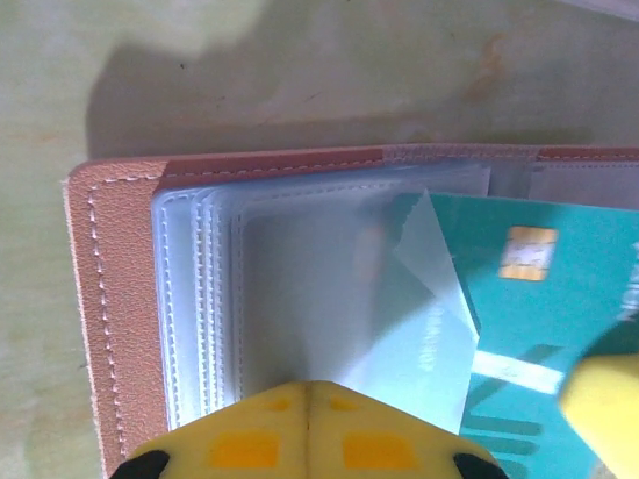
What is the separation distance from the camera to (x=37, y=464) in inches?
3.35

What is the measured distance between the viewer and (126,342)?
0.257 feet

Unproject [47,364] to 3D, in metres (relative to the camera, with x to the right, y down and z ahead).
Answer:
(-0.049, 0.022, 0.079)

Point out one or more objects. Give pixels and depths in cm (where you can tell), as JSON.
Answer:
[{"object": "clear plastic sleeves", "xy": [315, 281]}, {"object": "card holder", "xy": [106, 305], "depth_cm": 7.5}]

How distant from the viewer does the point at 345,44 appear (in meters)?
0.09

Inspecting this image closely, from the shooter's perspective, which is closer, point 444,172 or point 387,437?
point 387,437

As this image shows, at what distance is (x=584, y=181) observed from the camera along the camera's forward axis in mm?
115

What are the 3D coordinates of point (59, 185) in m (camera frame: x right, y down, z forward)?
(-0.041, -0.009, 0.071)

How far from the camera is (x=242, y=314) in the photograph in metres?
0.08

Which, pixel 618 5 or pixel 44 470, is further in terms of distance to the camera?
pixel 618 5

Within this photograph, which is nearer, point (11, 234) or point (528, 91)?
point (11, 234)

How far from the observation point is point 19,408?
0.08 m

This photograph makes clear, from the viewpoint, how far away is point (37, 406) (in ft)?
0.27

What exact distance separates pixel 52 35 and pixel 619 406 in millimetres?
117

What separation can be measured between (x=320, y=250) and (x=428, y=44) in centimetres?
4.9

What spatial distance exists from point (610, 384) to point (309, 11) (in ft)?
0.30

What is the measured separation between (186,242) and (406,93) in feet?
0.18

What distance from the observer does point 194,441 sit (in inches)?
2.64
